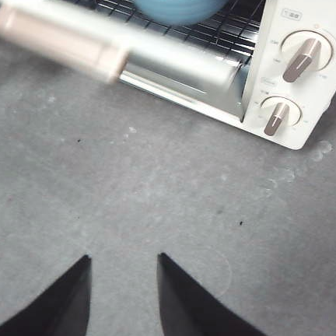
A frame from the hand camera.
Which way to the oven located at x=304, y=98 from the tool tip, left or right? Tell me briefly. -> I'm going with right.
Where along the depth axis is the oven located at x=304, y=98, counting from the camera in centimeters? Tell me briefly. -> Depth: 30.1 cm.
